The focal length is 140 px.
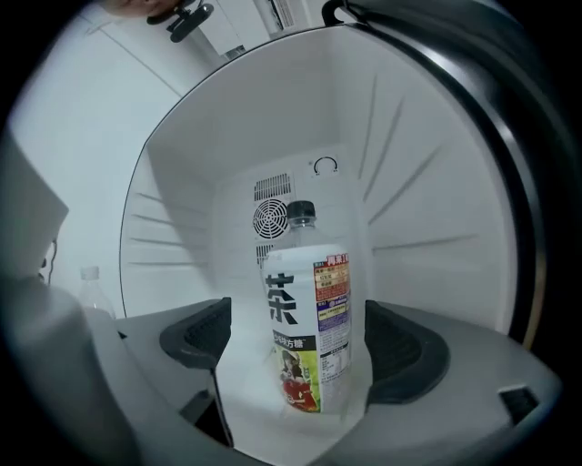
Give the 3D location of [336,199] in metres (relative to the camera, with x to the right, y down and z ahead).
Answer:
(0.080, -0.059, 0.237)

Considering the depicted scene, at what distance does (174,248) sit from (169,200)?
10.0 cm

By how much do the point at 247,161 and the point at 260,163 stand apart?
3.0 cm

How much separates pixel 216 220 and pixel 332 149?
1.034 ft

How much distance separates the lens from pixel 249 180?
1.003 feet

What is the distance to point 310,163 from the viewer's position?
0.263 meters

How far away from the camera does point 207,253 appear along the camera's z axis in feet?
0.995

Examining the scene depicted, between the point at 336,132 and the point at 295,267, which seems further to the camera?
the point at 336,132

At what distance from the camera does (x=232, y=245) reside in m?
0.297

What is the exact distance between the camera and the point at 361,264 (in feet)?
0.688

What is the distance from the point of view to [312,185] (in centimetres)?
25.5

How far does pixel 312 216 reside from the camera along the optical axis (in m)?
0.131

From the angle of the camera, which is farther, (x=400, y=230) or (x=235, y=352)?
(x=235, y=352)

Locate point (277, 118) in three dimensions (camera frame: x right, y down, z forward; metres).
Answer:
(-0.024, -0.190, 0.190)

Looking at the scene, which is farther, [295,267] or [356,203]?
[356,203]

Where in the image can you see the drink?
[309,318]

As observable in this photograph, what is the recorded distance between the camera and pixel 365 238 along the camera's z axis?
211 millimetres

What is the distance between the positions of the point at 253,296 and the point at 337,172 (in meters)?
0.302

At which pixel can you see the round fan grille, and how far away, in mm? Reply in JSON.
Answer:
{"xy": [269, 218], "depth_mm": 269}
